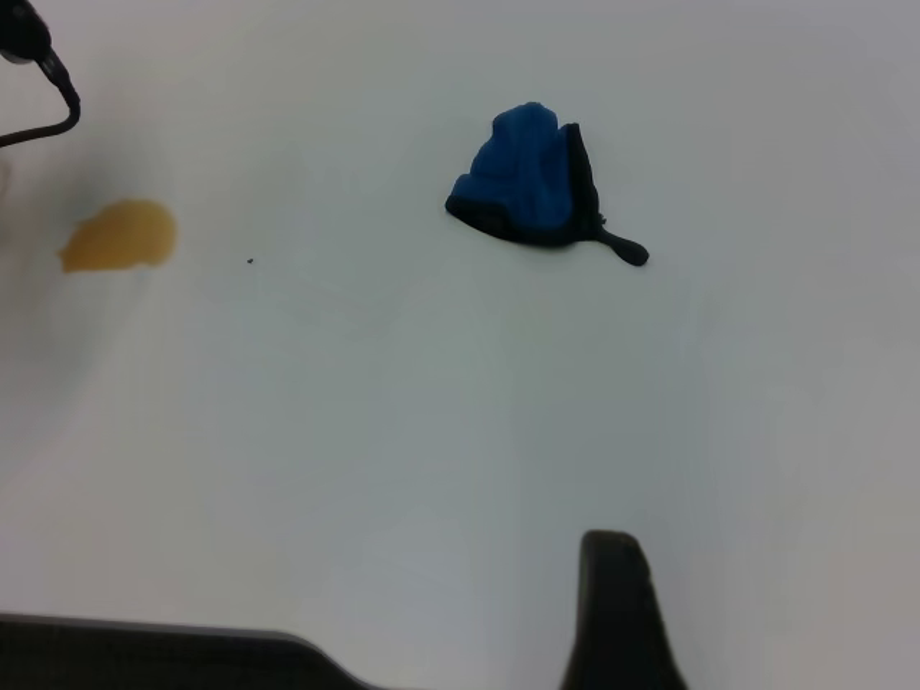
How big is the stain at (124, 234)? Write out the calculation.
Real size ≈ 7.2 cm
Edges: (71, 238), (176, 231)
Size in pixels = √((176 - 71)² + (238 - 231)²) = 105 px
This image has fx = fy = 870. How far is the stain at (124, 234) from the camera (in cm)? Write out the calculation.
Depth = focal length · real size / size in pixels = 870 · 7.2 / 105 = 59.7 cm
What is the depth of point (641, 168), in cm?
63.0
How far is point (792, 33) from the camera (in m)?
0.705
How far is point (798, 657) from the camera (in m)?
0.443
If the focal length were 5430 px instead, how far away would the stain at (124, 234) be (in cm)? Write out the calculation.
Depth = focal length · real size / size in pixels = 5430 · 7.2 / 105 = 372.3 cm
